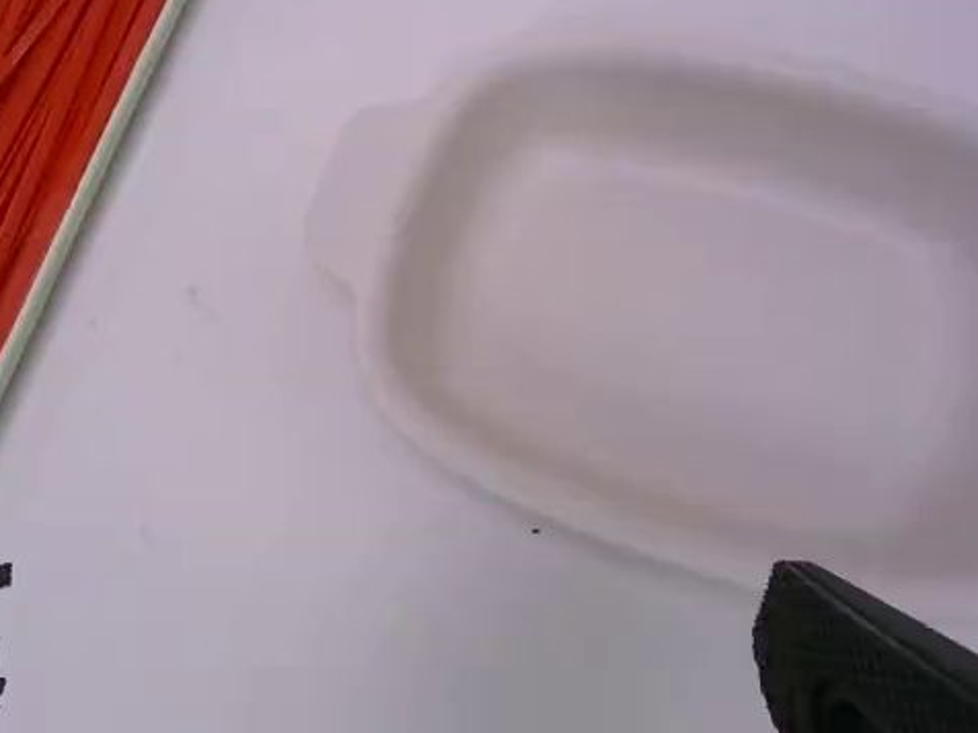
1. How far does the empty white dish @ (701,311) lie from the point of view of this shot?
25.6 cm.
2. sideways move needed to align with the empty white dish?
10.2 cm to the right.
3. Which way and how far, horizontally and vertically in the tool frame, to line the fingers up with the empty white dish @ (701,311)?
10.2 cm to the right, 3.7 cm down.
